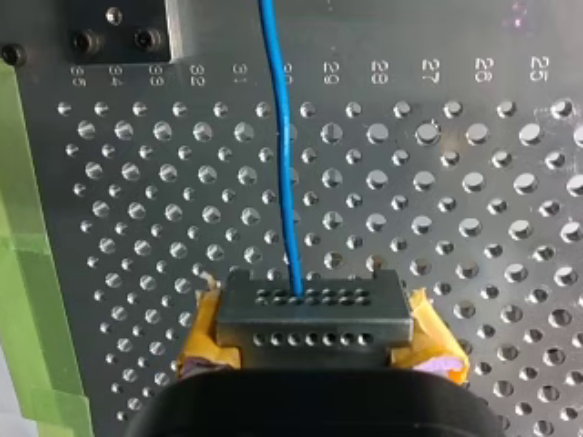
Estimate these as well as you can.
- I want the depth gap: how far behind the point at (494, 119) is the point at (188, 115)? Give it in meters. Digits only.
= 0.034
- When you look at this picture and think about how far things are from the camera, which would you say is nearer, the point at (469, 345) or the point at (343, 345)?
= point at (343, 345)
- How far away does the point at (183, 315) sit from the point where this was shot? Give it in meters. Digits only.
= 0.294
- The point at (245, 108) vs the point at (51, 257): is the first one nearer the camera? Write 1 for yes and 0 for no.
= 1
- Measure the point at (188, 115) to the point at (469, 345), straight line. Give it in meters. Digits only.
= 0.169
